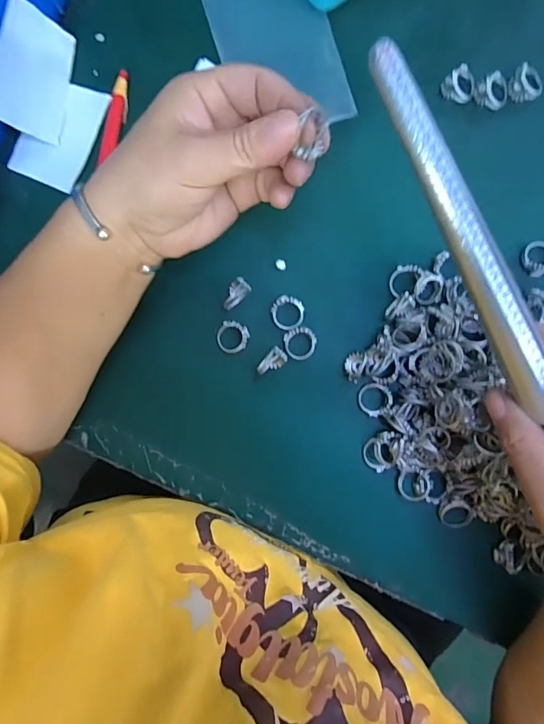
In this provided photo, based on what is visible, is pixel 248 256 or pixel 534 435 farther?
pixel 248 256

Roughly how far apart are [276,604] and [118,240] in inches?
8.22

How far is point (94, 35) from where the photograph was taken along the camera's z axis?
31.0 cm

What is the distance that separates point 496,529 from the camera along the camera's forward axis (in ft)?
0.981

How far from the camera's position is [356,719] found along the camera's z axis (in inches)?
7.79

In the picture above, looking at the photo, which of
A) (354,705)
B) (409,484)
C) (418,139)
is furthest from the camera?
(409,484)

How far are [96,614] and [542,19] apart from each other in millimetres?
444

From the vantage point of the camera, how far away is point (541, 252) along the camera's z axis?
0.306 meters

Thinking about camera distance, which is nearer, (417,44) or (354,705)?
(354,705)

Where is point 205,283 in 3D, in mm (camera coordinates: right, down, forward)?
(-45, -53, 298)

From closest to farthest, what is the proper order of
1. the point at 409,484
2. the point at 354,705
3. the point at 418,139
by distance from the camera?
the point at 418,139
the point at 354,705
the point at 409,484

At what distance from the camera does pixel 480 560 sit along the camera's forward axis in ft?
0.992

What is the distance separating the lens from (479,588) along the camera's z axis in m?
0.302

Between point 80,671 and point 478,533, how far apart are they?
25.8 cm

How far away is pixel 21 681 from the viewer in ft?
0.422

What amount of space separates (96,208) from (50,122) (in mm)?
136

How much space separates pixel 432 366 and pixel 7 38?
0.335 metres

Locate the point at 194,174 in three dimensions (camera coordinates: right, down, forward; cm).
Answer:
(-3.5, -8.5, 20.2)

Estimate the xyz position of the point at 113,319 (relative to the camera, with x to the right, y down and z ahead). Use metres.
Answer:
(-0.094, -0.025, 0.263)

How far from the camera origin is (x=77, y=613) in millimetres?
156

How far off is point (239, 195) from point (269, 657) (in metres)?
0.236

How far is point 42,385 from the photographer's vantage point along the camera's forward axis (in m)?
0.251
